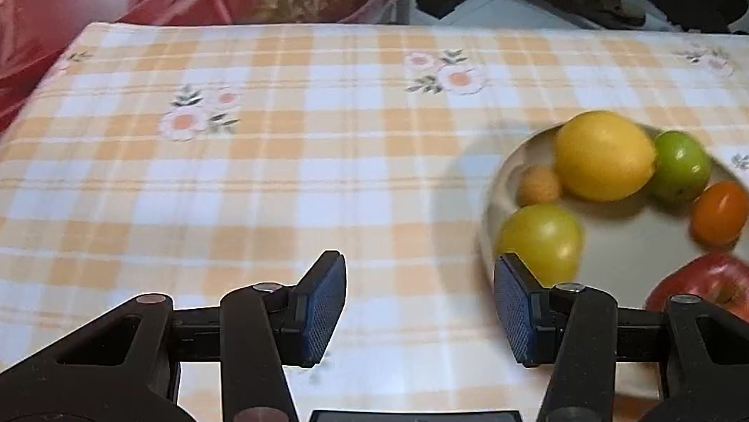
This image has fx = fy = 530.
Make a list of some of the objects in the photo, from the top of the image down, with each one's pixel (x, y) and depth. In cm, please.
1. yellow lemon: [600, 155], 29.3 cm
2. green lime: [682, 171], 30.1 cm
3. small brown fruit: [538, 183], 30.4 cm

